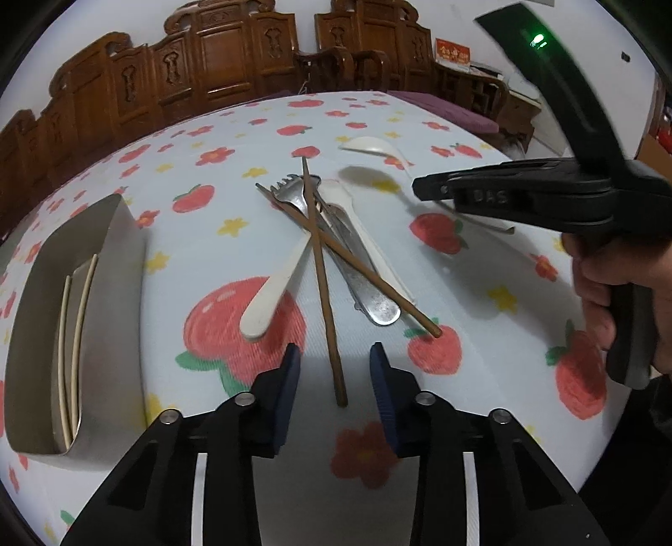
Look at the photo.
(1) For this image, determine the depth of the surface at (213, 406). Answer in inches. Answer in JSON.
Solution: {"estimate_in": 4.6}
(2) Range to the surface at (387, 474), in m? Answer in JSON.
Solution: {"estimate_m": 0.099}
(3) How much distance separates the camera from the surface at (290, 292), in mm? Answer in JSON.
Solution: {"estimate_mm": 161}
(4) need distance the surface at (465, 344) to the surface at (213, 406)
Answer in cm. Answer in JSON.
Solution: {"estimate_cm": 14.9}
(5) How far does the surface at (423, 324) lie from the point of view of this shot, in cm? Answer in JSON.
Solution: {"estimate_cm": 13.9}
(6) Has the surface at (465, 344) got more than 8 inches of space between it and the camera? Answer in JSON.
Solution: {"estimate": false}
